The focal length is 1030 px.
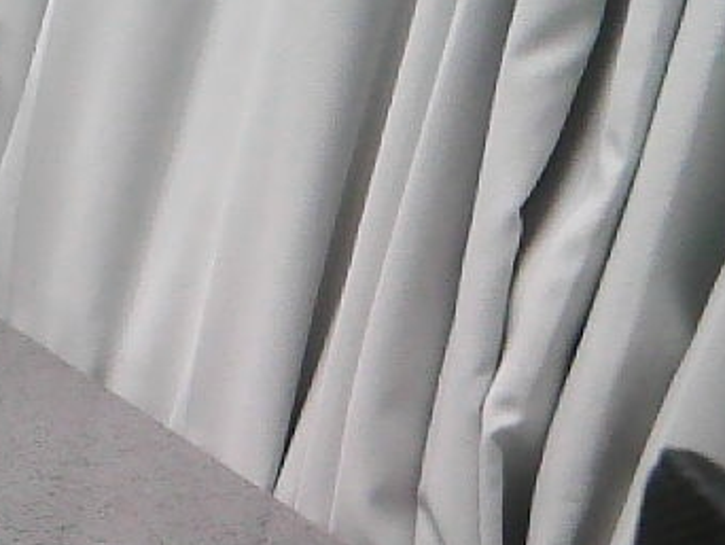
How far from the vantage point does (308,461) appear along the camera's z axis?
718 mm

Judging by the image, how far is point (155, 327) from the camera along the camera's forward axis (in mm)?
820

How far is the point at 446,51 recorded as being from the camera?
619 mm

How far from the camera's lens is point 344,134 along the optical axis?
2.326 feet

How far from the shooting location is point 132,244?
84.3cm

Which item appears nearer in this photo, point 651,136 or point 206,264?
point 651,136

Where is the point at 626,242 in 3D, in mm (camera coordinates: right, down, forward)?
(141, -16, 565)

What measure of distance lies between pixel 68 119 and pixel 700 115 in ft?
1.683

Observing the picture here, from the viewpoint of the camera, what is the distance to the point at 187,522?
0.669 meters

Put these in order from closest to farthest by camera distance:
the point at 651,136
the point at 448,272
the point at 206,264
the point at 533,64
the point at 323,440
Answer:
1. the point at 651,136
2. the point at 533,64
3. the point at 448,272
4. the point at 323,440
5. the point at 206,264

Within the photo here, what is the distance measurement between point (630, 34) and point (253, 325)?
0.327m

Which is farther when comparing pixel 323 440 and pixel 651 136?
pixel 323 440

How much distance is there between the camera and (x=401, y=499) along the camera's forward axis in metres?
0.684

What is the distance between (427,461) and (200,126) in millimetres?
323

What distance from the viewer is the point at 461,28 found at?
613mm

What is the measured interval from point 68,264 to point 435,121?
380 mm

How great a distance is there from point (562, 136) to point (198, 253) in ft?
1.046

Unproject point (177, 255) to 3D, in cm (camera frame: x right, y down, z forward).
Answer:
(-14.7, -1.3, 81.6)

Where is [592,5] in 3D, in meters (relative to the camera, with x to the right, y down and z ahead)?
(0.130, -0.151, 0.591)

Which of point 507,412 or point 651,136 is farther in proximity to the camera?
point 507,412

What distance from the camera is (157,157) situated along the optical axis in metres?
0.831

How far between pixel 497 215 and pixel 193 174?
11.78 inches

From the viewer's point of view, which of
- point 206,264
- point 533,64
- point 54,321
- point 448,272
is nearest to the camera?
point 533,64
